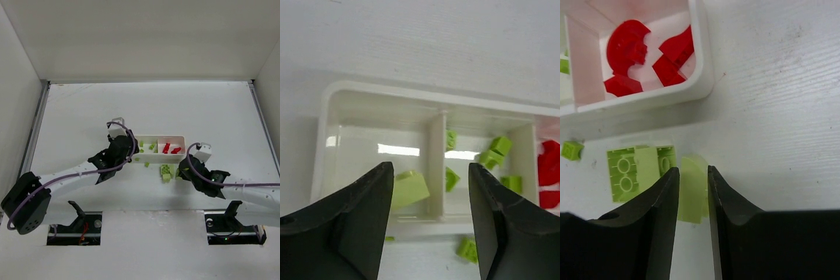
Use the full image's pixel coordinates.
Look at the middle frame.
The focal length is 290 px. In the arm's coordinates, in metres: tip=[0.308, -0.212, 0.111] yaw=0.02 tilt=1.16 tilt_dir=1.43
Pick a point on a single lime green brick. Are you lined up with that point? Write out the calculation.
Single lime green brick: pixel (409, 188)
Spot straight below the gripper: (406, 181)
Offset right in the picture ≈ 0.003 m
Offset up in the picture ≈ -0.006 m
Picture right, in the arm's axes = (cos(yaw), sin(yaw)) = (cos(0.02), sin(0.02)) = (1.000, 0.020)
Picture up, in the arm's axes = (-sin(yaw), cos(yaw)) = (-0.020, 1.000)
Move = offset right * picture right + offset up * picture up = 0.003 * (1.000, 0.020) + (-0.006) * (-0.020, 1.000) = (0.003, -0.006) m
Goal = tip + move = (0.308, -0.212) + (0.003, -0.006) = (0.311, -0.218) m
Length of the move = sqrt(0.003^2 + (-0.006)^2) = 0.007 m
Lined up (within 0.02 m)? 0.007 < 0.02, so yes
